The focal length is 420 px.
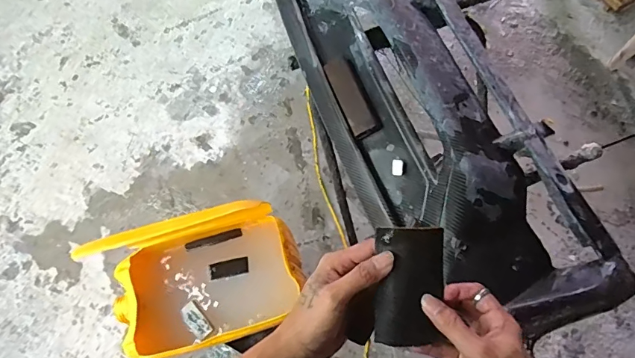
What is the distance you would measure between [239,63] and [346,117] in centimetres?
122.3

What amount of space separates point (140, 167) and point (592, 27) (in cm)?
197.4

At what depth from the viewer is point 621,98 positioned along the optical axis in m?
1.624

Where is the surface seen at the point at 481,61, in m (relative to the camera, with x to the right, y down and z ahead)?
(0.299, -0.213, 0.745)

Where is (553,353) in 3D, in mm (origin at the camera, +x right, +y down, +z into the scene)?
(746, 549, 1311)

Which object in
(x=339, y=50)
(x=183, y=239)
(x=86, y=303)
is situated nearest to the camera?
(x=339, y=50)

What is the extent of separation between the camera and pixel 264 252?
1.039 metres

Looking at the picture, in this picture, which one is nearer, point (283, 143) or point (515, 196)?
point (515, 196)

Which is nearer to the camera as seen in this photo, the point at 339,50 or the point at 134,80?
the point at 339,50

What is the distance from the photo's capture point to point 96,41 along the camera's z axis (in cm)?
193.4

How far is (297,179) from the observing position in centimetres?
160.5

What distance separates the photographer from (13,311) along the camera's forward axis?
1569mm

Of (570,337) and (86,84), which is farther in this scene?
(86,84)

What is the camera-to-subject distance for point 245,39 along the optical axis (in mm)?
1862

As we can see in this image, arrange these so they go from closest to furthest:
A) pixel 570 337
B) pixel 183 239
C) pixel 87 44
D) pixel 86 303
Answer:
pixel 183 239, pixel 570 337, pixel 86 303, pixel 87 44

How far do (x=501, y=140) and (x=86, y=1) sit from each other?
2078 mm

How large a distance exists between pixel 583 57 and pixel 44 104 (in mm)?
2302

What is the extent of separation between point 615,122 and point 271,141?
1359 millimetres

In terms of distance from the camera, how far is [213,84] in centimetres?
180.0

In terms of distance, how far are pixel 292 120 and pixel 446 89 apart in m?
1.063

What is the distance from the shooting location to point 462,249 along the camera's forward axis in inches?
24.60

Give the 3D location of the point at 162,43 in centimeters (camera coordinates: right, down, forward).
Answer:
(-68.4, -60.0, 190.7)

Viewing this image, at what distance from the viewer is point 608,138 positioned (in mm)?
1548
